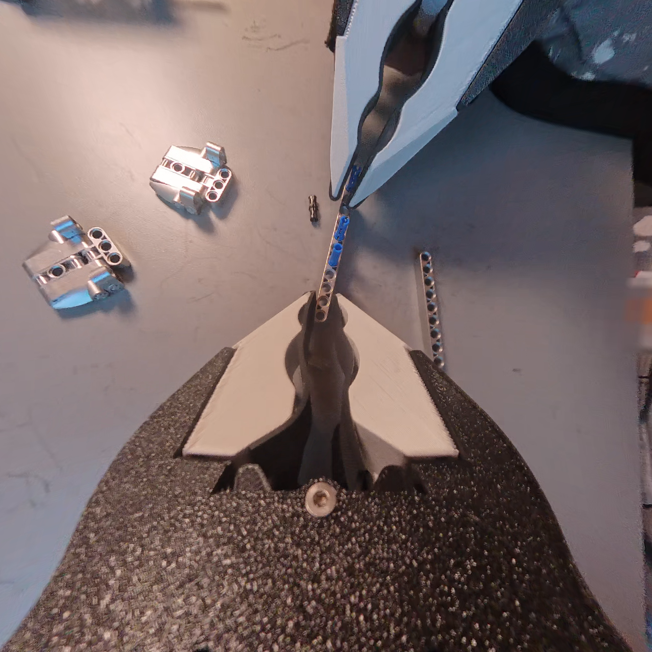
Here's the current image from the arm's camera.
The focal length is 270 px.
(1) Of the two, the spot at pixel (224, 114) and the spot at pixel (592, 169), which is closest to the camera?
Solution: the spot at pixel (224, 114)
(2) the spot at pixel (197, 177) further than 11 cm from cam
Write 1 for yes and 0 for no.
Solution: 1
(3) Estimate the distance from the camera to the spot at pixel (85, 332).
Solution: 13.6 cm
(4) How far from the camera would you say the spot at pixel (69, 11) is?
Solution: 17.3 cm
(5) Next, the distance between the spot at pixel (85, 332) and the spot at pixel (111, 37).
Solution: 19.2 cm
